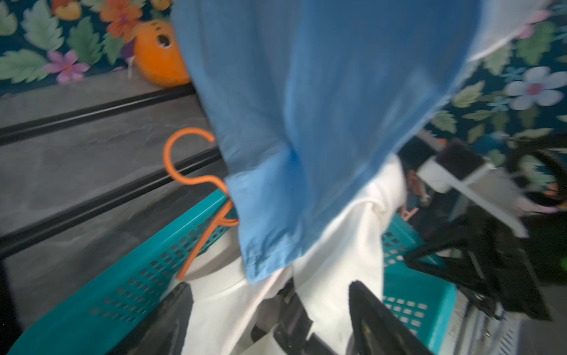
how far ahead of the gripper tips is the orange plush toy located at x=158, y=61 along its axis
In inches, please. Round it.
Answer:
Close to 13 inches.
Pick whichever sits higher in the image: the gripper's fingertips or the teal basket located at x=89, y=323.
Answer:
The gripper's fingertips are higher in the image.
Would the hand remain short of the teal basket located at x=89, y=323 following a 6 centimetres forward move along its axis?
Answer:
no
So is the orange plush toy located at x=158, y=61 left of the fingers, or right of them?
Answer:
My answer: left.
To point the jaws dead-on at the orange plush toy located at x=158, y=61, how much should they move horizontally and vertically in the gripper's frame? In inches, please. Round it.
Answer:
Shift 8 inches to the left and 4 inches up.
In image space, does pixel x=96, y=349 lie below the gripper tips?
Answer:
Yes.
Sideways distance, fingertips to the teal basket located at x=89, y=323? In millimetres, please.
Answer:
153 millimetres to the left, more or less.
